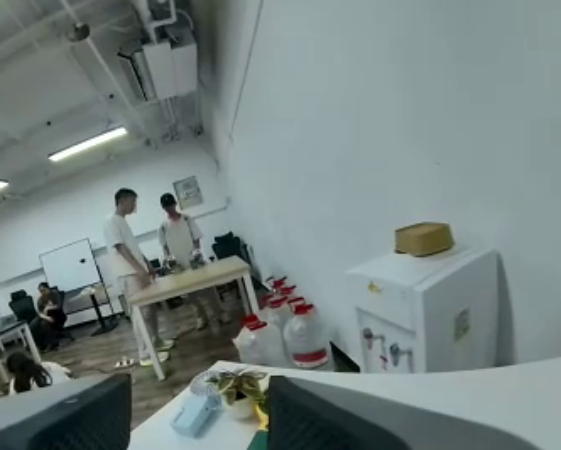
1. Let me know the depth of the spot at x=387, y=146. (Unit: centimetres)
91.2
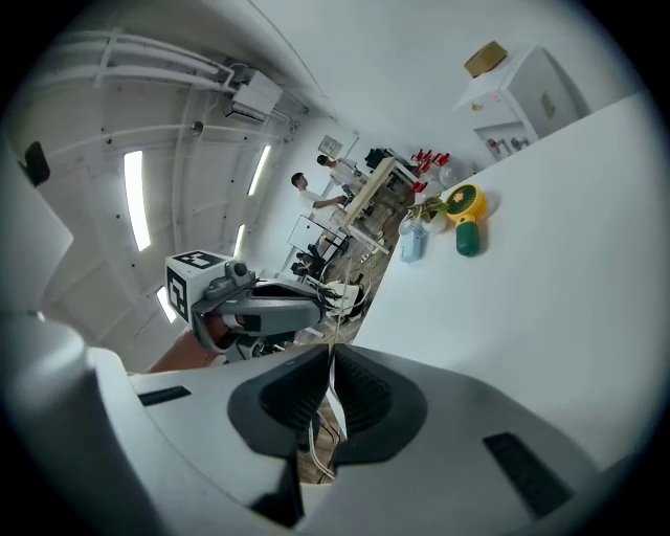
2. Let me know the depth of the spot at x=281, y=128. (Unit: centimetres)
334.0
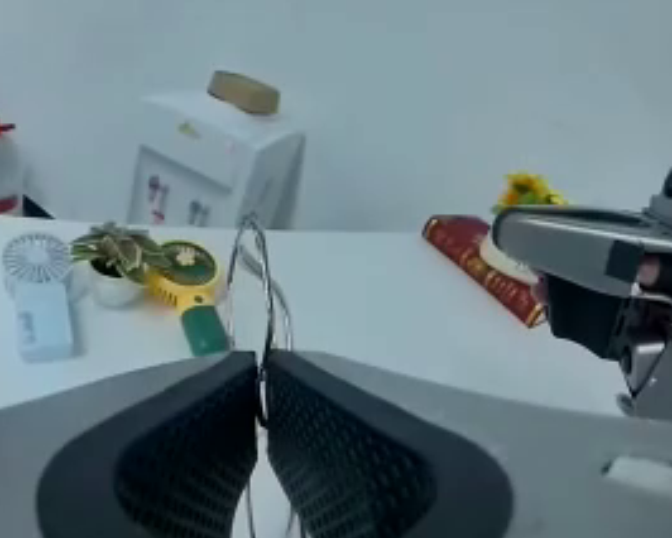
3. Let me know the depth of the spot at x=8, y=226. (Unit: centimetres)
35.6
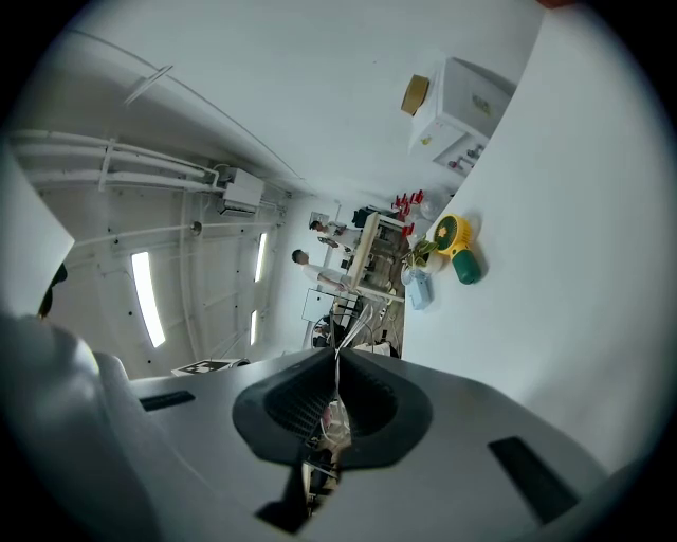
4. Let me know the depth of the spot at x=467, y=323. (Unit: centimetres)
18.5
